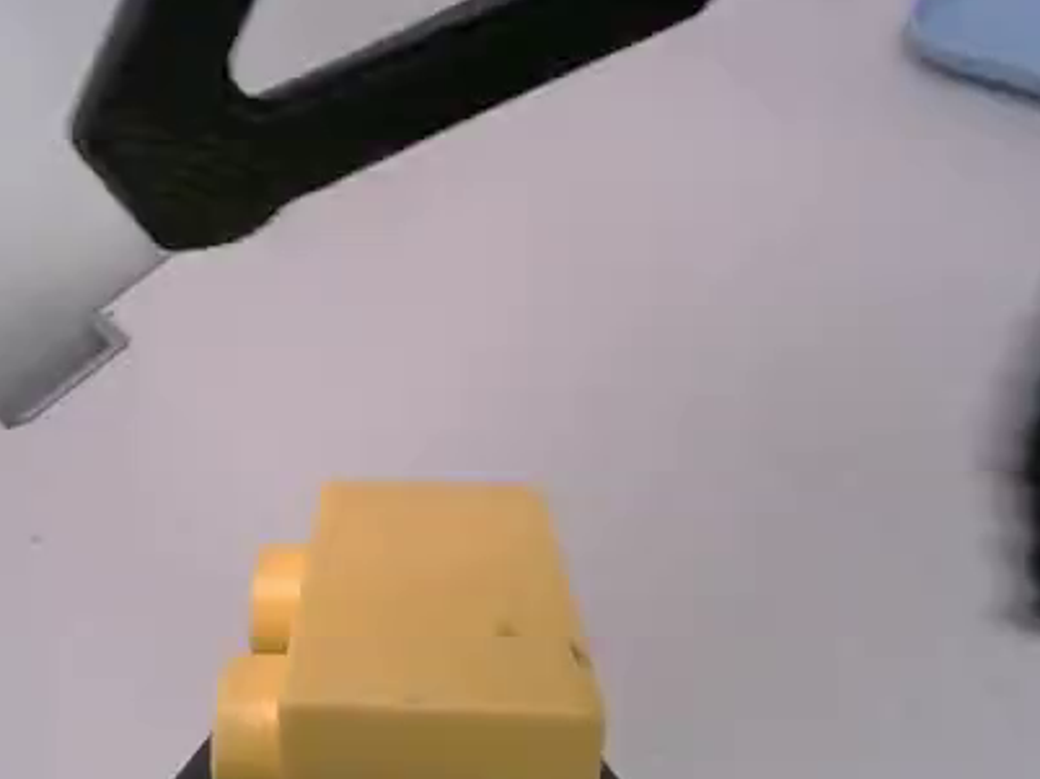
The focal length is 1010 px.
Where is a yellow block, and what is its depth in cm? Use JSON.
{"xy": [441, 713], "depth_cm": 6.2}
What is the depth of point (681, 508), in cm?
34.3
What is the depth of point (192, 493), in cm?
39.1
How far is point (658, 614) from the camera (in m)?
0.32
